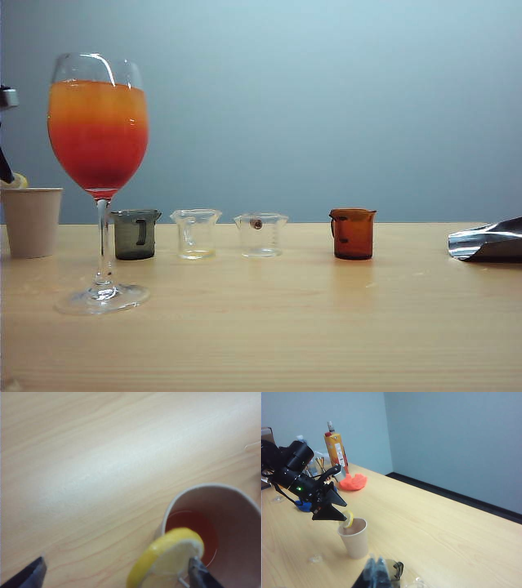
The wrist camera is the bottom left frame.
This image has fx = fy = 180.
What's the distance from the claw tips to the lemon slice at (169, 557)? 2.8 centimetres
